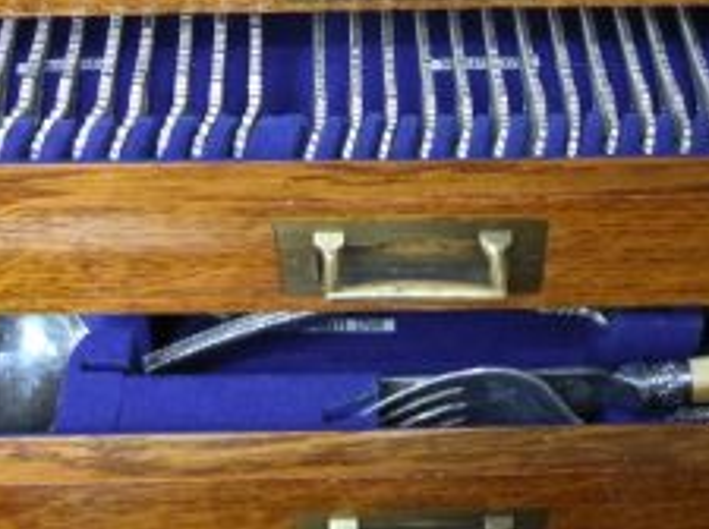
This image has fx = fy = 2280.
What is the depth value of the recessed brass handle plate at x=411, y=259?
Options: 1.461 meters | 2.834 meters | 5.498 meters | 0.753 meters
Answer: 0.753 meters
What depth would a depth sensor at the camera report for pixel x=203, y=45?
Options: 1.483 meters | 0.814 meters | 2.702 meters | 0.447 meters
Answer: 0.814 meters
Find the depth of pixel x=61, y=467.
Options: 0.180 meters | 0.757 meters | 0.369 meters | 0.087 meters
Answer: 0.757 meters
